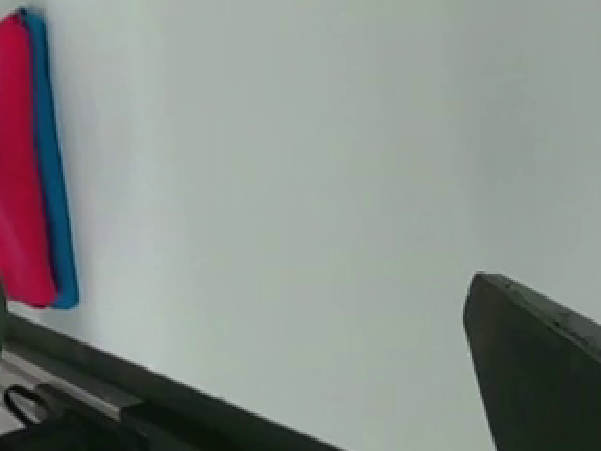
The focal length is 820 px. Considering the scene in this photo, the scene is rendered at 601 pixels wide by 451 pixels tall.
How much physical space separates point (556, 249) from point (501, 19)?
0.274 feet

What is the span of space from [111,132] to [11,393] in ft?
0.932

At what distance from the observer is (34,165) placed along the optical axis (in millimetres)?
598

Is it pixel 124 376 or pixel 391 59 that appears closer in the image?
pixel 391 59

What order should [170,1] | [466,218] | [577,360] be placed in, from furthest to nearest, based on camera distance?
[170,1], [466,218], [577,360]

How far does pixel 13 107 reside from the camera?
1.943 feet

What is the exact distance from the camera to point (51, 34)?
0.595 metres

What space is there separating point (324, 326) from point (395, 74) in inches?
5.15

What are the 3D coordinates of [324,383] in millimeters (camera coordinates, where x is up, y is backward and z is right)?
(-76, -410, 11)

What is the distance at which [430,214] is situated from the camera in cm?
33.4

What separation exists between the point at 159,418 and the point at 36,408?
19.7cm

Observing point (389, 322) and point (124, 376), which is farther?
point (124, 376)

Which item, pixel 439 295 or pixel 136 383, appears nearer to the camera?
pixel 439 295

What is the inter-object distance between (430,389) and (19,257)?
1.212ft

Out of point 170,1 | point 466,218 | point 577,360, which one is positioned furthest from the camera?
point 170,1

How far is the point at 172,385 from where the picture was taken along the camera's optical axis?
1.747 feet

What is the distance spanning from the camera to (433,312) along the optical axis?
13.36 inches

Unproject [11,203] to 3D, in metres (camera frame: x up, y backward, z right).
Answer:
(0.017, -0.598, -0.216)

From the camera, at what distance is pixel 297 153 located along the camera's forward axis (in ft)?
1.308

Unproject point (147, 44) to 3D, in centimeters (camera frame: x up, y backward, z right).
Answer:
(11.1, -49.2, -9.4)

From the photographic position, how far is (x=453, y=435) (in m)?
0.343

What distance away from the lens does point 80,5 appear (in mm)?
552

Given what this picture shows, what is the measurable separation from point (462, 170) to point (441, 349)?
7.4 centimetres
